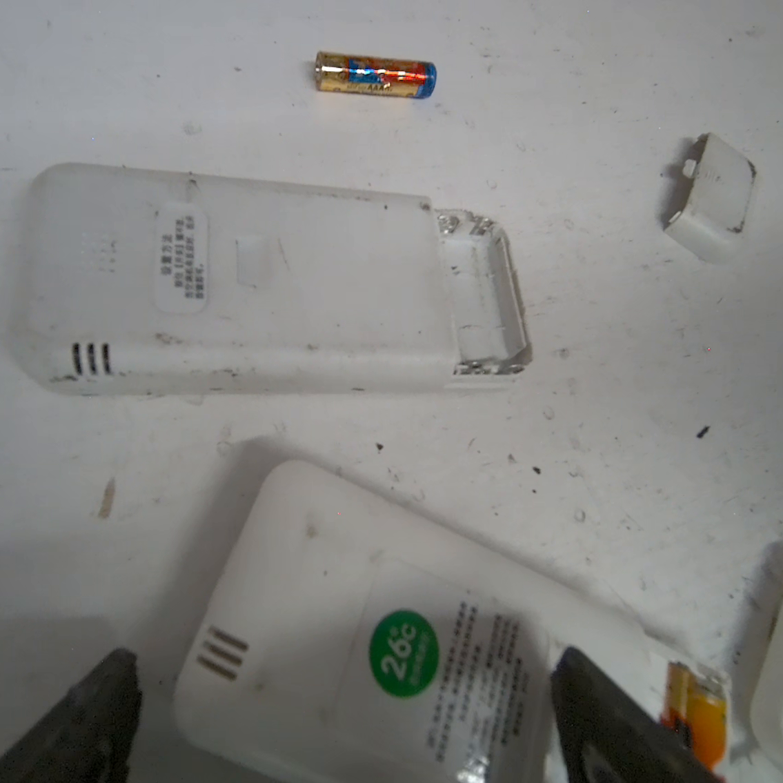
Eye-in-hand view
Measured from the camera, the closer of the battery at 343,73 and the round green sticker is the round green sticker.
